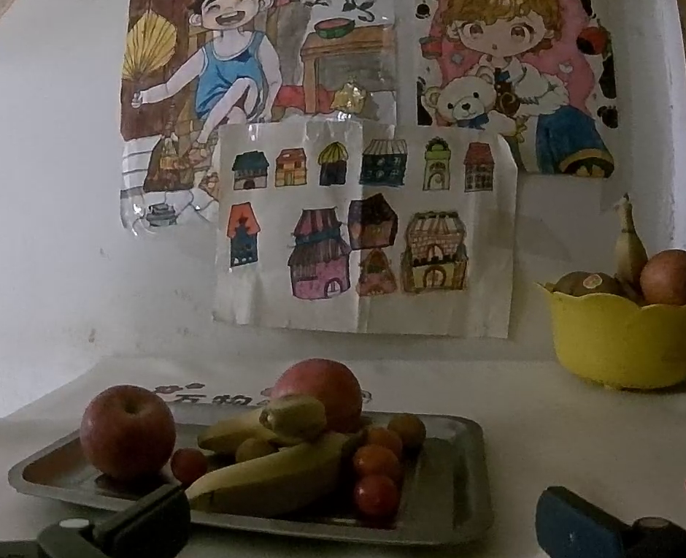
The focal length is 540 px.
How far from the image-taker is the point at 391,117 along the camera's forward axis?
65.4 centimetres

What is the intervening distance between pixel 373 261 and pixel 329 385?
1.006 feet

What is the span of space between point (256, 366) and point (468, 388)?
262 mm

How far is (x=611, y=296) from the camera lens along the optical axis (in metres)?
0.453

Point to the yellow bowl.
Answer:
(632,343)

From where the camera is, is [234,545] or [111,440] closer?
[234,545]

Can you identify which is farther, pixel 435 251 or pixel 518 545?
pixel 435 251

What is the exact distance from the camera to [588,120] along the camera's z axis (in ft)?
2.055

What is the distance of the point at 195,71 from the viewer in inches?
26.60

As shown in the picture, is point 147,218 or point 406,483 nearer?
point 406,483

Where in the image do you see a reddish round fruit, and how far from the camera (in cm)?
[672, 277], 43.1 cm

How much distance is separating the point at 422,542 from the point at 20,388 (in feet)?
2.492

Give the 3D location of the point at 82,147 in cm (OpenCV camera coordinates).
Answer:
(-37.4, -20.2, 70.3)

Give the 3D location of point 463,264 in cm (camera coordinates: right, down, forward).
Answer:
(14.7, -1.9, 65.1)

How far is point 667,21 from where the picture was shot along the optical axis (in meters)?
0.583

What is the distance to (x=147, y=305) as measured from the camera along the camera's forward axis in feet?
2.312

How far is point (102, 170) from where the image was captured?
0.701m

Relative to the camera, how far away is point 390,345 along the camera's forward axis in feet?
2.171

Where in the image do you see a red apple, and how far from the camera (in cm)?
(128, 434), 31.0 cm

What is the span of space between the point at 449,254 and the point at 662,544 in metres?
0.591
